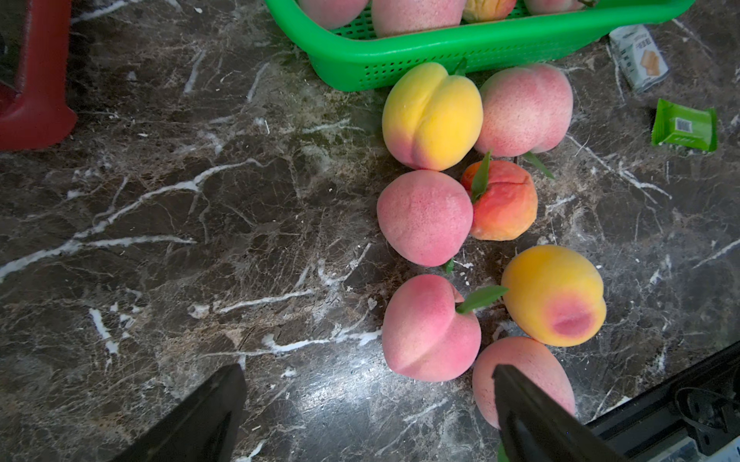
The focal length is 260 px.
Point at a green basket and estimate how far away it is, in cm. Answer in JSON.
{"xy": [358, 61], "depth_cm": 16.5}
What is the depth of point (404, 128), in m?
0.206
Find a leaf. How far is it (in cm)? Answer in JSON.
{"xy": [530, 158], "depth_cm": 23.4}
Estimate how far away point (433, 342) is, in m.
0.187
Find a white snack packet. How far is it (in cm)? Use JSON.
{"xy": [636, 50], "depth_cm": 31.0}
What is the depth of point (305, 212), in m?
0.245
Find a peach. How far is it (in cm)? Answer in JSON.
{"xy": [553, 299], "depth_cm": 20.6}
